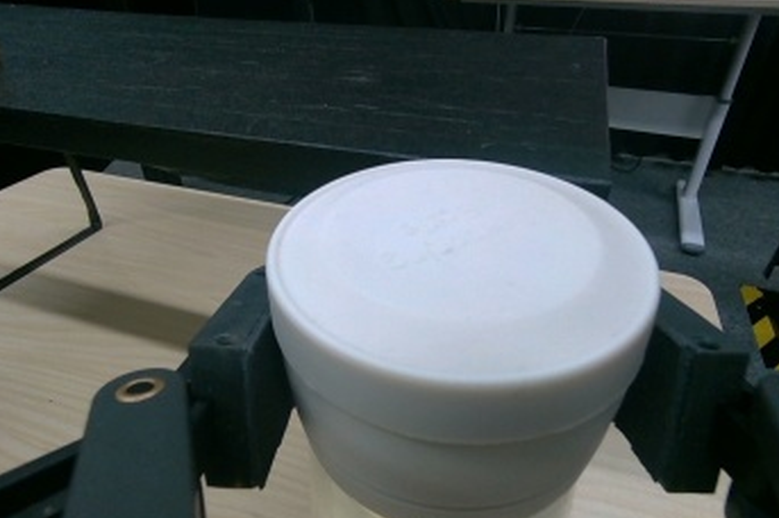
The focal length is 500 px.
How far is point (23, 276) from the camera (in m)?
0.434
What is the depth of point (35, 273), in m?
0.435
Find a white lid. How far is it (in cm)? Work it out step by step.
Location: (464, 287)
Opposite edges: (271, 301), (657, 301)
Apparent size = 657 - 271 = 386 px
Actual size ≈ 5.3 cm
Distance from the camera = focal length × actual size / apparent size = 500 × 5.3 / 386 = 6.9 cm
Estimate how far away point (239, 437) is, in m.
0.071
